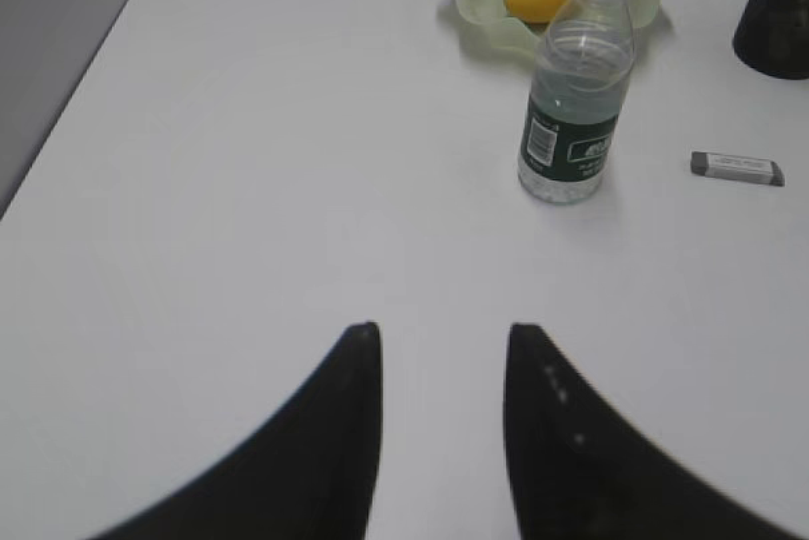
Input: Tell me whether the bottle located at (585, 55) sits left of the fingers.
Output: No.
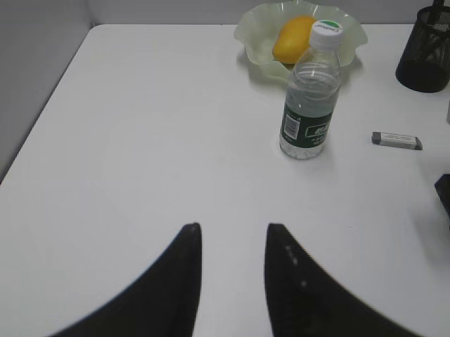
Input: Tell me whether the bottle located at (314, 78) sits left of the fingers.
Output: No.
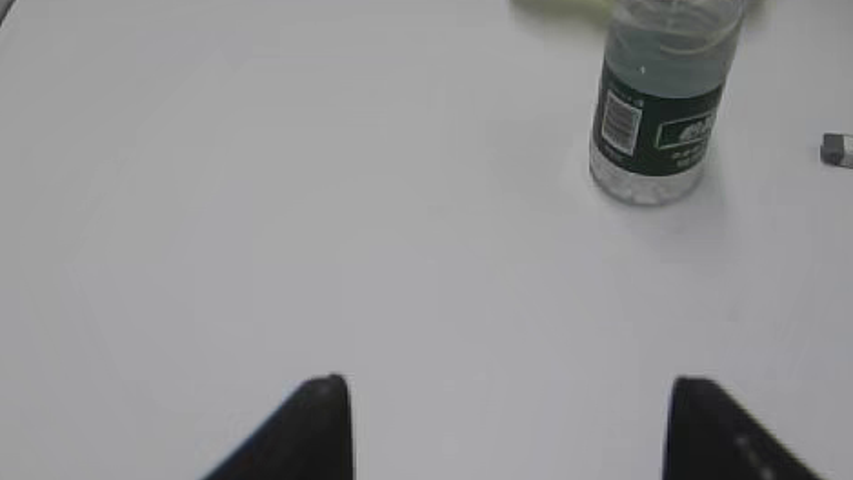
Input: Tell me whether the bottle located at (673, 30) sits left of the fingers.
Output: No.
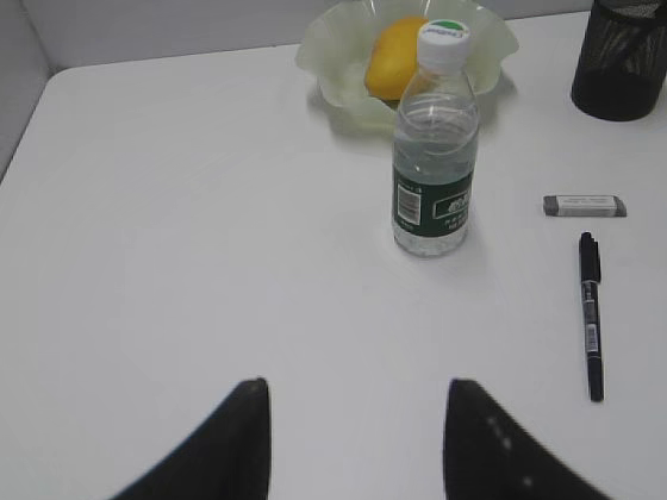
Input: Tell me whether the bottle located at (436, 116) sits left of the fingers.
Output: No.
